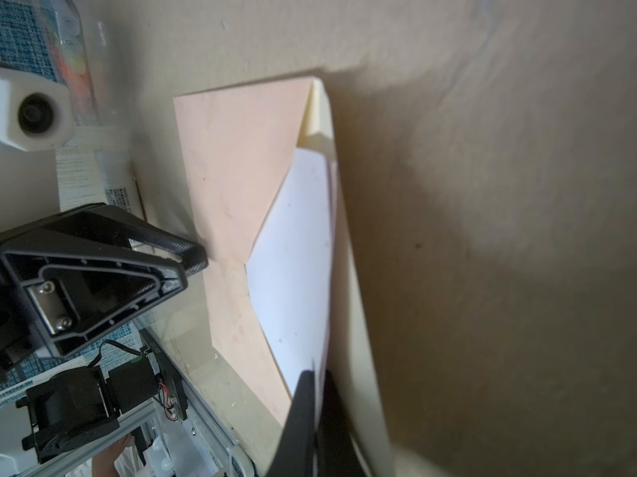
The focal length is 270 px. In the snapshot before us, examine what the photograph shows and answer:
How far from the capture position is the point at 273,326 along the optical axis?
117 mm

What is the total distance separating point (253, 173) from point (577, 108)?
0.277 feet

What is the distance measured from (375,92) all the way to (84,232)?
0.647 feet

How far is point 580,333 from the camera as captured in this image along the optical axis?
0.162 feet

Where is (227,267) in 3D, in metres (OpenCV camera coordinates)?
(-0.049, 0.014, 0.143)

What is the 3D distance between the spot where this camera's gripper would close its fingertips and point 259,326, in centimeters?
4.6

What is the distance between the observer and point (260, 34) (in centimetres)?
8.1

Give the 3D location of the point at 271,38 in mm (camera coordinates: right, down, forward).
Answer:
(-14, -55, 78)

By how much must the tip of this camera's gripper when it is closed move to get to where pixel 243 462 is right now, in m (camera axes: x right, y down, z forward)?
(-0.059, 0.121, 0.125)

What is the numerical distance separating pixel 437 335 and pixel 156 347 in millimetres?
473

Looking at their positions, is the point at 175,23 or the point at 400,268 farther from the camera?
the point at 175,23

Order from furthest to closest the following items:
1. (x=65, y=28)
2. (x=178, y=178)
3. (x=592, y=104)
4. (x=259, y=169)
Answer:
(x=65, y=28) → (x=178, y=178) → (x=259, y=169) → (x=592, y=104)

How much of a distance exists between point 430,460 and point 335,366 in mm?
38

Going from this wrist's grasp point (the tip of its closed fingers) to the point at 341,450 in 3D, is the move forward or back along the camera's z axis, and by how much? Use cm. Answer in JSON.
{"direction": "back", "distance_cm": 3.3}

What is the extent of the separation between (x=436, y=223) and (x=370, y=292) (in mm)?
30

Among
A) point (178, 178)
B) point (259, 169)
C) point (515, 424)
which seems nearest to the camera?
point (515, 424)

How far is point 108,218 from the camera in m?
0.167

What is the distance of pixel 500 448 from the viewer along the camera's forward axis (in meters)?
0.066

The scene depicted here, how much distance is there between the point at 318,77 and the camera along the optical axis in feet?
0.230

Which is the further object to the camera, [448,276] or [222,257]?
[222,257]

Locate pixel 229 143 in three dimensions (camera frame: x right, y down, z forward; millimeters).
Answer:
(-35, -35, 105)

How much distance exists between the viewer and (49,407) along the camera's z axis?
32.2 centimetres

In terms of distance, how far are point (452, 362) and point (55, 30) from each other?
41.8 cm

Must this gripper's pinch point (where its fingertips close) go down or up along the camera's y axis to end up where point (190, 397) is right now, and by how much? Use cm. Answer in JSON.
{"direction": "down", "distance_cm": 13.9}

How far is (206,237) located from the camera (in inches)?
6.21

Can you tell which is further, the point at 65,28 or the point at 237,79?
the point at 65,28

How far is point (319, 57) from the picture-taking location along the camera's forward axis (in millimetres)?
68
